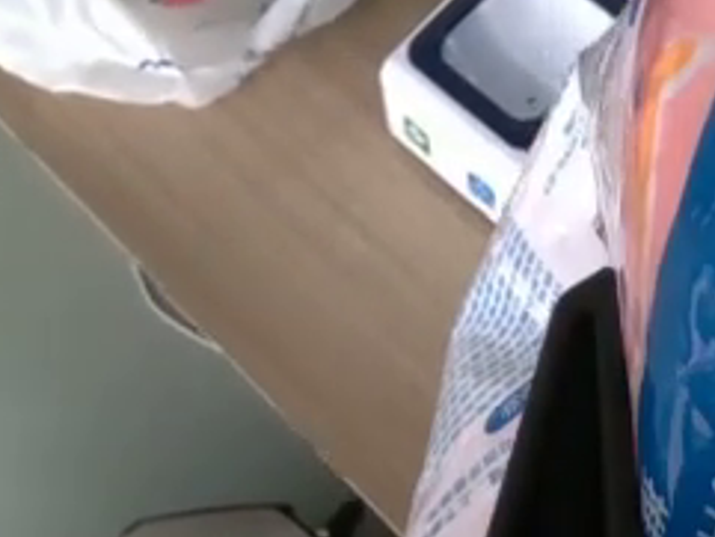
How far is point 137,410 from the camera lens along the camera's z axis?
123.4 cm

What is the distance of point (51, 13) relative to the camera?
492 millimetres

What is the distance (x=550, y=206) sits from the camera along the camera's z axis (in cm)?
14.2

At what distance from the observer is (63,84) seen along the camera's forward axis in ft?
1.75

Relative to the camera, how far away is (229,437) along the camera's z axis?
1189 millimetres

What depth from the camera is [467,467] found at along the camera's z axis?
0.13 metres

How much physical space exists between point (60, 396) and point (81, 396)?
2.6cm

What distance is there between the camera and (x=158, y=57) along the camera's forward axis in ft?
1.58

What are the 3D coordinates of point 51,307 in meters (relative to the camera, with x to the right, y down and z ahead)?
(-0.374, 0.053, 1.331)

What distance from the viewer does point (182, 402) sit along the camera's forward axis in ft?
4.03

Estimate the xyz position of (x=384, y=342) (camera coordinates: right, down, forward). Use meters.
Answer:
(0.013, 0.035, 0.460)

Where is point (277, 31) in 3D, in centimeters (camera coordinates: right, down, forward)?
(-3.4, -11.0, 48.5)

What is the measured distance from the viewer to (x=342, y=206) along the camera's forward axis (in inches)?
19.61
